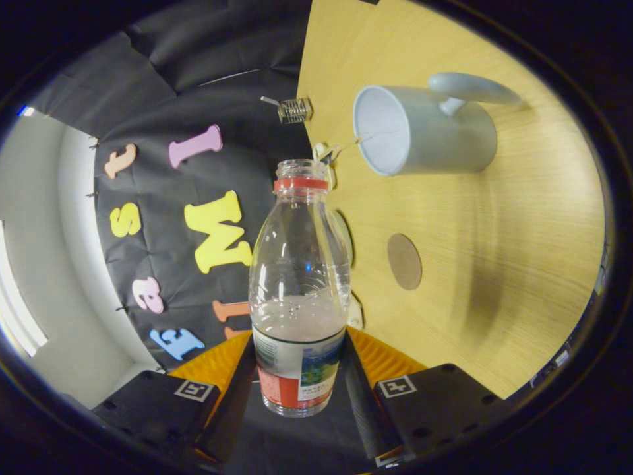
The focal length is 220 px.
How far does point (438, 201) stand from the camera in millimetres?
247

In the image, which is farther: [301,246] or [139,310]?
[139,310]

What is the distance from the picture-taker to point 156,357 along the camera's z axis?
958mm

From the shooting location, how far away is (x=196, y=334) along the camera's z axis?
953 millimetres

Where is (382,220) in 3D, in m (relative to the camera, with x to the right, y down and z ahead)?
(0.131, -0.039, 0.416)

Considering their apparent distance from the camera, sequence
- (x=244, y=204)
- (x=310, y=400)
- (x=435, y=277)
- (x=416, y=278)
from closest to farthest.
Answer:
1. (x=310, y=400)
2. (x=435, y=277)
3. (x=416, y=278)
4. (x=244, y=204)

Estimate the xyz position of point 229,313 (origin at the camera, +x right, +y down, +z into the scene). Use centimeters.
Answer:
(-42.1, 43.1, 94.2)

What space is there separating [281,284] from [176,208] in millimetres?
999

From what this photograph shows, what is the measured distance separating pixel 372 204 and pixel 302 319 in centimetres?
38.4

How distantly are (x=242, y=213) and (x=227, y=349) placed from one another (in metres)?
0.84

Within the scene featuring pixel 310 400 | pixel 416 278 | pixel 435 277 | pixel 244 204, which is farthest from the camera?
pixel 244 204

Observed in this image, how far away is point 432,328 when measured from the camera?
0.961ft

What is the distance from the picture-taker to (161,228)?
85.7 cm

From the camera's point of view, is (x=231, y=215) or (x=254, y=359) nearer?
(x=254, y=359)

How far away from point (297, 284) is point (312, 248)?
0.02 m

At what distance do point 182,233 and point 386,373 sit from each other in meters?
1.03

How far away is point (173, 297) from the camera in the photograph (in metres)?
0.91

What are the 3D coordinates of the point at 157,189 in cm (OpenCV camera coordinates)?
(-76.9, -28.7, 82.4)

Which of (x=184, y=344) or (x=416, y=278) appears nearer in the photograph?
(x=416, y=278)

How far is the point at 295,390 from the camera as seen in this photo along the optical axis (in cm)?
10.0

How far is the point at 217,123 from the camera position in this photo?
80.5 cm

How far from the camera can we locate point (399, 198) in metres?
0.34

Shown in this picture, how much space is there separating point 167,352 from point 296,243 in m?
1.54
